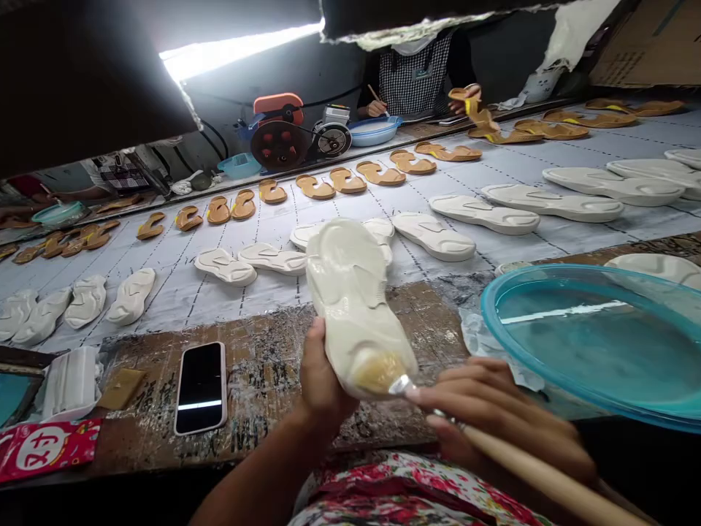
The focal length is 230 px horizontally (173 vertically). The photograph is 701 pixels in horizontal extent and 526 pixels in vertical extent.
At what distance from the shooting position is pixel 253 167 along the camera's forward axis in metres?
1.048

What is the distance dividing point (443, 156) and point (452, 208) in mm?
419

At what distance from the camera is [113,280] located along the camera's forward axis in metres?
0.584

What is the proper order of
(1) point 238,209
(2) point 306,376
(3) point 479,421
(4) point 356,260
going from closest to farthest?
(3) point 479,421, (2) point 306,376, (4) point 356,260, (1) point 238,209

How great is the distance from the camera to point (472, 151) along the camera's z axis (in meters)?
0.922

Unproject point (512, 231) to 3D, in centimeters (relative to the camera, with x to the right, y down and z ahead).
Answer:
(32.9, -8.8, 58.7)

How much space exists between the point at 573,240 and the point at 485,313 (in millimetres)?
376

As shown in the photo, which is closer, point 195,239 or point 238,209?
point 195,239

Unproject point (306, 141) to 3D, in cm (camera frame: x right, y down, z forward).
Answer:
(-17.5, -63.0, 89.6)

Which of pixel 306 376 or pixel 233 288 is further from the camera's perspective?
pixel 233 288

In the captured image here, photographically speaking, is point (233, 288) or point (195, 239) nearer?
point (233, 288)

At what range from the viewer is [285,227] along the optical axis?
0.699 meters

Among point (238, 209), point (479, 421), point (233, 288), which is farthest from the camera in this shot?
point (238, 209)

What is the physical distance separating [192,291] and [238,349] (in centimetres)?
28.0

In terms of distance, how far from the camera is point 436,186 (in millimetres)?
786

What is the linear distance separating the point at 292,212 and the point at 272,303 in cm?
45.0

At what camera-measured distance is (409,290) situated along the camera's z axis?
17.67 inches

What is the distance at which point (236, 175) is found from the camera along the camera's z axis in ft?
3.401

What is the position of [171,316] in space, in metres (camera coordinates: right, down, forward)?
(-0.418, 0.169, 0.469)

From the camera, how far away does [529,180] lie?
75.9 cm

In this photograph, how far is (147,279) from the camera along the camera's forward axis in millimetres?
557

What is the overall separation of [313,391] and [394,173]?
903 mm

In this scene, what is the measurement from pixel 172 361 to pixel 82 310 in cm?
42.1
